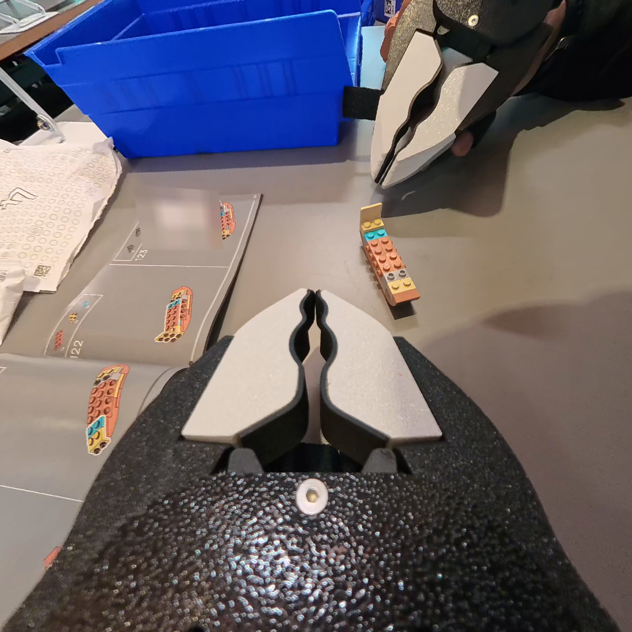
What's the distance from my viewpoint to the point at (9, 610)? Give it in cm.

About 12.6 centimeters

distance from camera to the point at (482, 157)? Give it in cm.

About 25.0 centimeters

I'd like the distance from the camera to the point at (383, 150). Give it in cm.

About 19.7 centimeters

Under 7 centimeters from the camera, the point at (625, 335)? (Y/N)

N

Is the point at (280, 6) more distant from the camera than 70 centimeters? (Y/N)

N

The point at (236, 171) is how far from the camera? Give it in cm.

About 28.6 centimeters

